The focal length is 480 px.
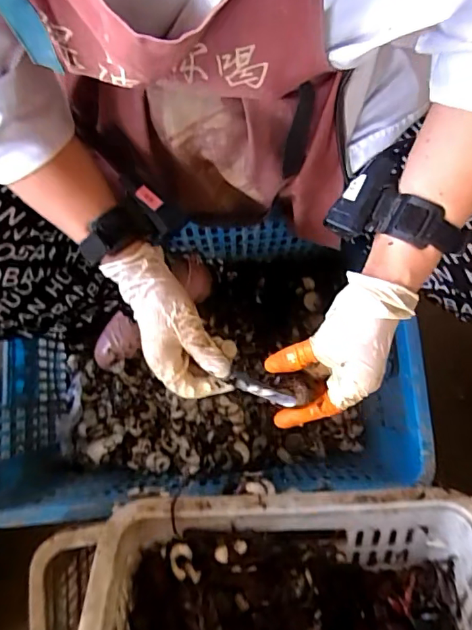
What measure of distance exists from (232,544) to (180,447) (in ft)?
0.705

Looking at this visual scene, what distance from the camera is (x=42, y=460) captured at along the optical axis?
2.233 ft

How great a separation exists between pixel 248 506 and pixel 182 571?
0.092 m

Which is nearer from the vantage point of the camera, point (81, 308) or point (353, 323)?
point (353, 323)

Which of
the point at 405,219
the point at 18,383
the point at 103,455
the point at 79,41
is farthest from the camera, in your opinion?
the point at 103,455

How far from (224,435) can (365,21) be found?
19.78 inches

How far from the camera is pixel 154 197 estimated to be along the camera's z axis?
430 millimetres

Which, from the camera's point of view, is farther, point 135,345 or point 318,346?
point 135,345

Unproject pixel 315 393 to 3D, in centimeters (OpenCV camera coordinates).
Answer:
(6.9, 6.7, 42.1)

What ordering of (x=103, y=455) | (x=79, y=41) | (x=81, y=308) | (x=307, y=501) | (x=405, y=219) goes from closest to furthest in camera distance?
1. (x=79, y=41)
2. (x=405, y=219)
3. (x=307, y=501)
4. (x=81, y=308)
5. (x=103, y=455)

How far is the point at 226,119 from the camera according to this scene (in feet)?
1.388

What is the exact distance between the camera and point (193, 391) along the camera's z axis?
1.426ft

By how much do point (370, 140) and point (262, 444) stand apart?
16.29 inches

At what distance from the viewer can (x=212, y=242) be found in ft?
2.175

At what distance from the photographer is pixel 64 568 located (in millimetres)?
561

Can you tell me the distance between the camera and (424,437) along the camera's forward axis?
1.736 ft

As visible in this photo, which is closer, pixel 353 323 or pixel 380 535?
pixel 353 323

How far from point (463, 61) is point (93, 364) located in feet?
2.145

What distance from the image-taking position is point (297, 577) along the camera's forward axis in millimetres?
497

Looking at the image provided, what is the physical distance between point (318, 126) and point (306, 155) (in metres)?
0.029

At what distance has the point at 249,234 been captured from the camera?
2.095 feet

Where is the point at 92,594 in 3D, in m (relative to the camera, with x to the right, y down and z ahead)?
(-0.121, 0.233, 0.413)

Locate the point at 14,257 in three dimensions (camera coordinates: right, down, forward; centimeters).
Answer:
(-21.2, -5.4, 45.3)
